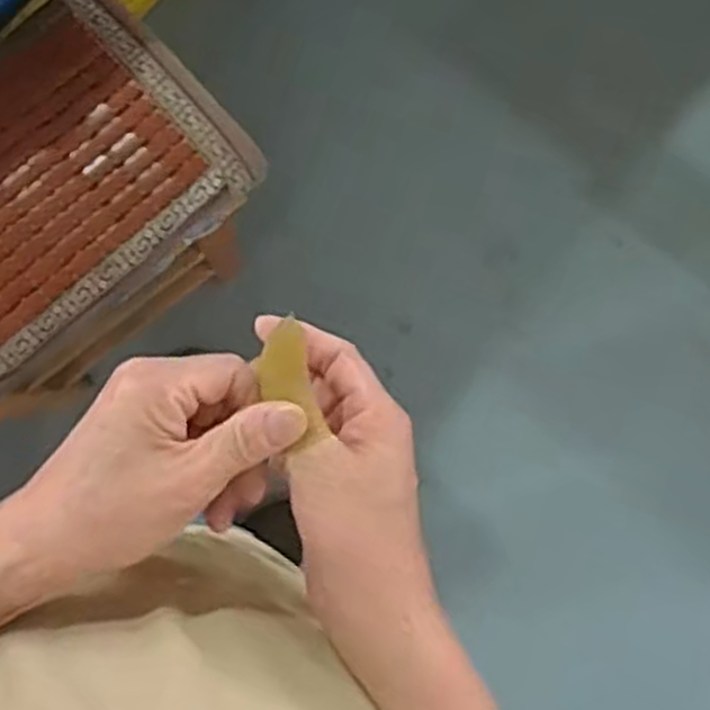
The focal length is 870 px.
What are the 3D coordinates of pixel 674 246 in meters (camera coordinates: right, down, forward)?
(0.498, -0.182, 1.427)

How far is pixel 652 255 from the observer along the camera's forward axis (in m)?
1.43

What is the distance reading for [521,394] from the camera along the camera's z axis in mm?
1455

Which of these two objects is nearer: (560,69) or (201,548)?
(201,548)

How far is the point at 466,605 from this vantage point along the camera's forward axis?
1.45 metres

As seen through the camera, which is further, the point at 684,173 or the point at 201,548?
the point at 684,173

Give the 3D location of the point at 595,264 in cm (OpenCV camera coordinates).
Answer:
(37.7, -15.4, 143.0)

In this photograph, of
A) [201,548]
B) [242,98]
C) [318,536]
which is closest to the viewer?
[318,536]

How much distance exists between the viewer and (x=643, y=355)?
4.812 feet

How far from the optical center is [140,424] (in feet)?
1.20

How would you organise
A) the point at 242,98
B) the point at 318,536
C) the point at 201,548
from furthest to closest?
the point at 242,98, the point at 201,548, the point at 318,536

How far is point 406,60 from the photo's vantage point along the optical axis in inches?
52.00

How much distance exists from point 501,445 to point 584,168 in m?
0.45

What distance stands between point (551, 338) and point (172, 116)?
2.880 feet

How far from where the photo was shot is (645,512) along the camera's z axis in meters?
1.49

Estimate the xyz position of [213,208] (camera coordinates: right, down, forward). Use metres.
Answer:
(-0.123, -0.128, 0.734)

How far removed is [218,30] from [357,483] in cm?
123.4

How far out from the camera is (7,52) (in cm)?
71.5

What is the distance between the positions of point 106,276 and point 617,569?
1.05m

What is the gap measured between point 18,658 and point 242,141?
48.3 centimetres

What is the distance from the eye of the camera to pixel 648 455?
148.8 cm

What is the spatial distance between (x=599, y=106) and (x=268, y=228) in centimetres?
54.5
